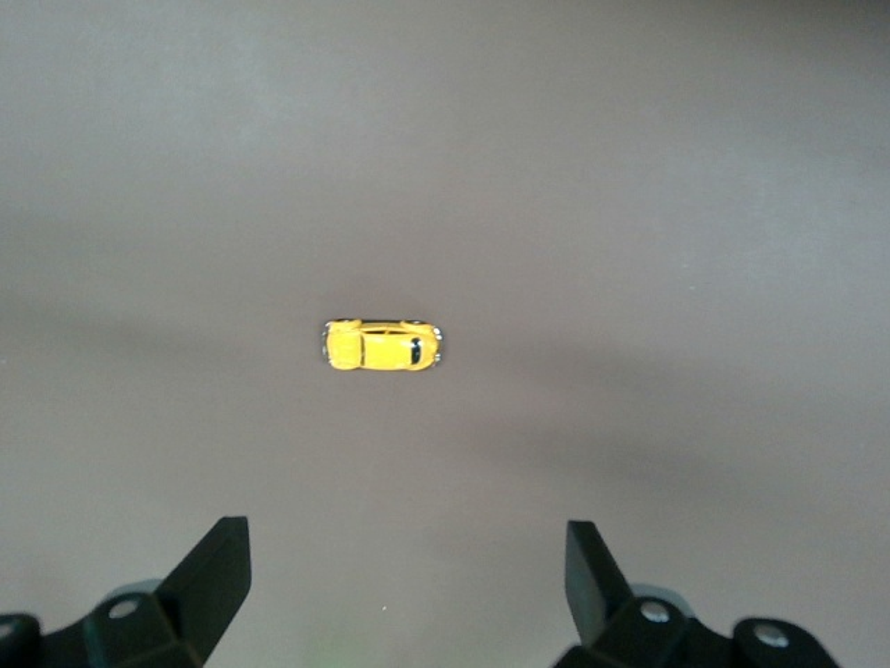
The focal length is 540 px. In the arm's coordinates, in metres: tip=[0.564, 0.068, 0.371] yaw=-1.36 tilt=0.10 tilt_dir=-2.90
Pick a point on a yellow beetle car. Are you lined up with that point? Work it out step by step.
Yellow beetle car: at (356, 344)
Spot straight below the gripper: (432, 316)
Gap right in the picture ~ -0.070 m
Gap up in the picture ~ -0.022 m
Picture right, in the arm's axes = (cos(yaw), sin(yaw)) = (cos(-1.36), sin(-1.36)) = (0.209, -0.978)
Picture up, in the arm's axes = (-sin(yaw), cos(yaw)) = (0.978, 0.209)
Move = gap right * picture right + gap up * picture up = -0.070 * (0.209, -0.978) + (-0.022) * (0.978, 0.209) = (-0.036, 0.064) m
Target = tip + move = (0.564, 0.068) + (-0.036, 0.064) = (0.528, 0.132) m
Length of the move = sqrt((-0.036)**2 + 0.064**2) = 0.073 m
Lined up (within 0.02 m)? 0.073 >= 0.02, so no
